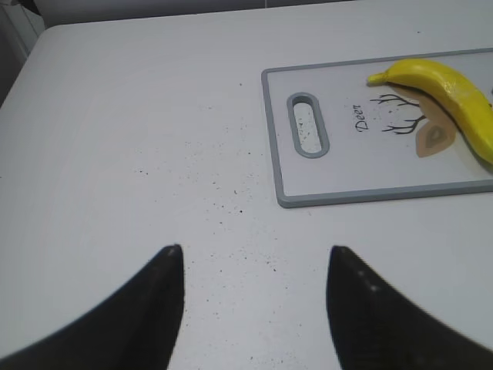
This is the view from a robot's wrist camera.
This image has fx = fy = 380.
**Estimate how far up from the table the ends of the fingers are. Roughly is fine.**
I'd estimate 219 mm.

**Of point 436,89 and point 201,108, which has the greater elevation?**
It's point 436,89.

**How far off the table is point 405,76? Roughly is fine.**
It's 25 mm up.

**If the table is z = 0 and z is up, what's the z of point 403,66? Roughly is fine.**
Its height is 30 mm.

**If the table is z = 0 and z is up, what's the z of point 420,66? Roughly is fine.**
It's 36 mm up.

